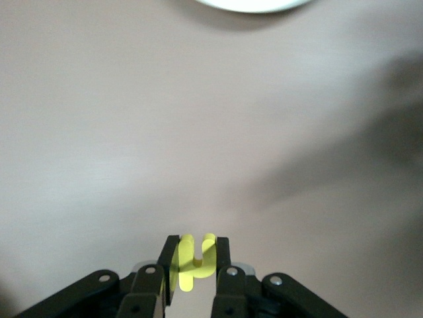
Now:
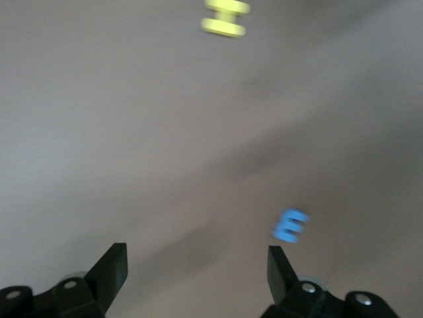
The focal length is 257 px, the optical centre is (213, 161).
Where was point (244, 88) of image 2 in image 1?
out of view
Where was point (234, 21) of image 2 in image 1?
out of view
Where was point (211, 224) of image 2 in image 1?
out of view
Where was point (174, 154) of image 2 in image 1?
[382, 257]
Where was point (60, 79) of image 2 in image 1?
[285, 184]
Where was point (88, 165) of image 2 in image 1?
[296, 262]
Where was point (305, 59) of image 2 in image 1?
out of view
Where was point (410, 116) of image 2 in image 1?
out of view
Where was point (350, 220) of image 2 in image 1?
out of view
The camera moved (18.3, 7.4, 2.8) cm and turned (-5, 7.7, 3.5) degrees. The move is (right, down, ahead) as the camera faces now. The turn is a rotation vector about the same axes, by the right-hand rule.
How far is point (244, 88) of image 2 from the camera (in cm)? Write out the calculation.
Same point in image 1: out of view, so can't triangulate
Depth by eye ~ 26.0 cm
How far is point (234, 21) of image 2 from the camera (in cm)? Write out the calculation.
Same point in image 1: out of view, so can't triangulate
Depth by eye ~ 24.7 cm
